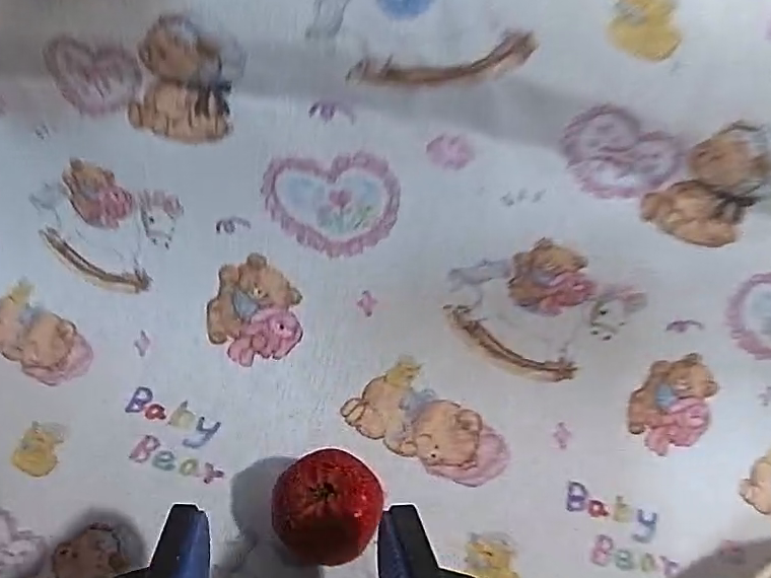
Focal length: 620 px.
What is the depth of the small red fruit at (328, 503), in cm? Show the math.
Actual size ≈ 2.9 cm
Opposite edges: (328, 447), (328, 567)
Size in the image = 567 - 447 = 120 px
Depth = focal length * actual size / size in the image = 620 * 2.9 / 120 = 15.0 cm
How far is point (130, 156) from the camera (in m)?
0.161
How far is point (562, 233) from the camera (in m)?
0.141
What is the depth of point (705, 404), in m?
0.160
